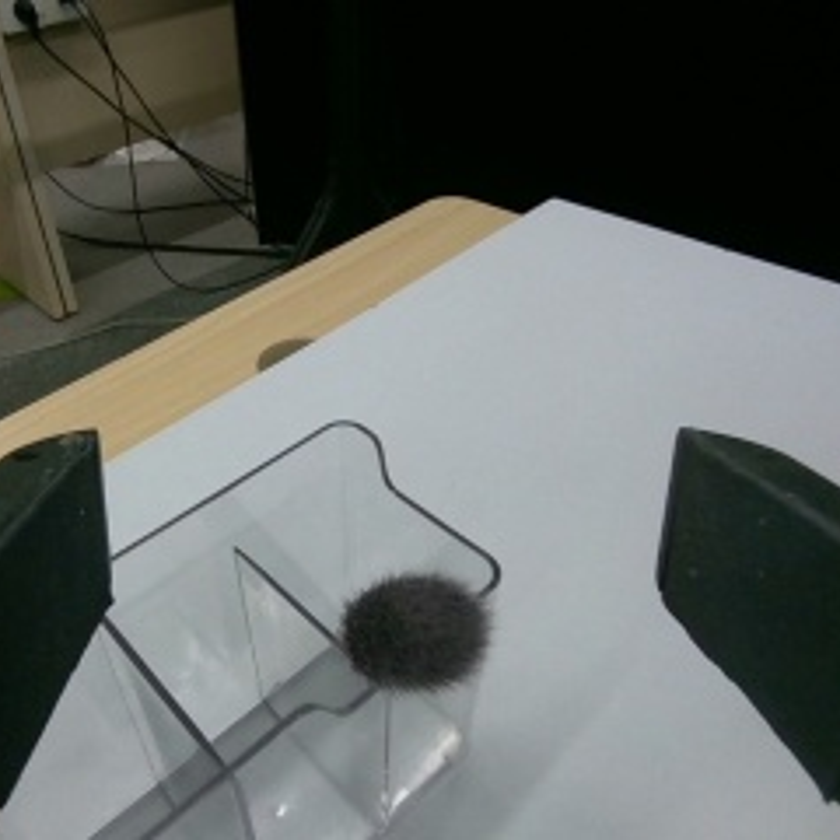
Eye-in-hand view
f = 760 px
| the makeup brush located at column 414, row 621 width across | 0.025 meters |
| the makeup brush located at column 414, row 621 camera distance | 0.130 meters |
